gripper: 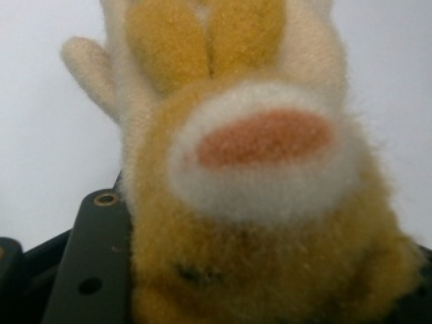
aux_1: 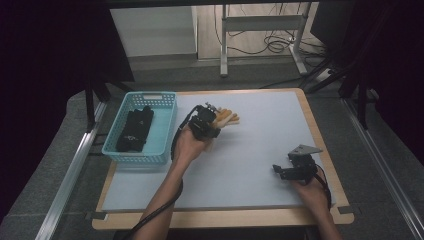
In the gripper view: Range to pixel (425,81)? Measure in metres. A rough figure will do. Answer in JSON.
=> {"value_m": 0.23}
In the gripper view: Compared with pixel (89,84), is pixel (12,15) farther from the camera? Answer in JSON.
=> {"value": true}
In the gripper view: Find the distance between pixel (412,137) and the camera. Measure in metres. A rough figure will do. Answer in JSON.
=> {"value_m": 0.22}
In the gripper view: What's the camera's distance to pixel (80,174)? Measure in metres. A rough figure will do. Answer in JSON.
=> {"value_m": 0.20}
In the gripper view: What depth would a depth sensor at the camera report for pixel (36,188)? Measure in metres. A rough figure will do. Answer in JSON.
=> {"value_m": 0.20}
